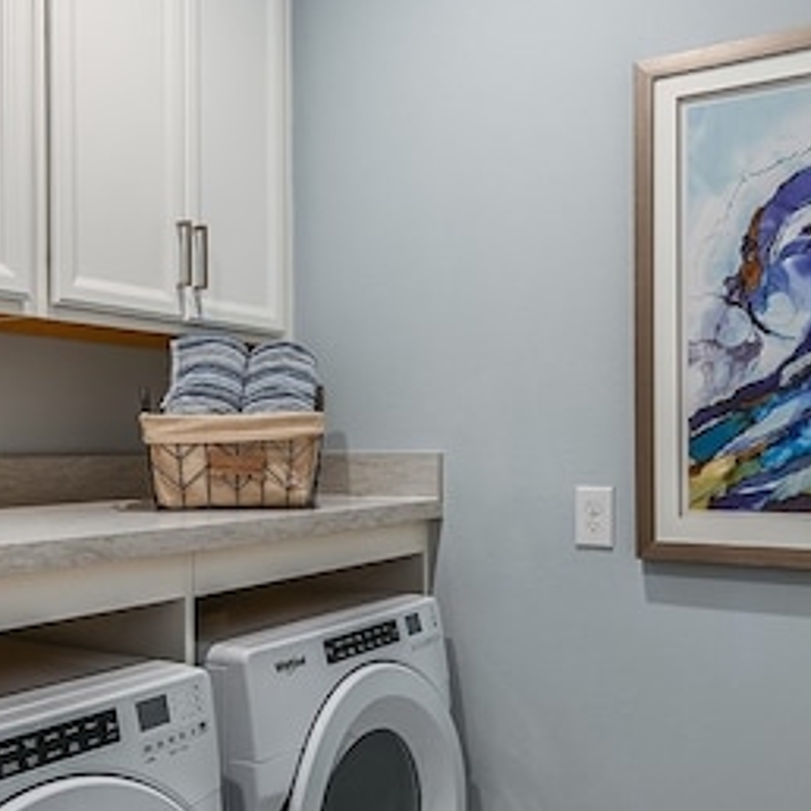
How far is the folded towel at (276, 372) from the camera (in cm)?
207.0
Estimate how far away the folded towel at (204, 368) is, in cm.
202.1
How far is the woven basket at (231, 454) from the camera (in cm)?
193.5
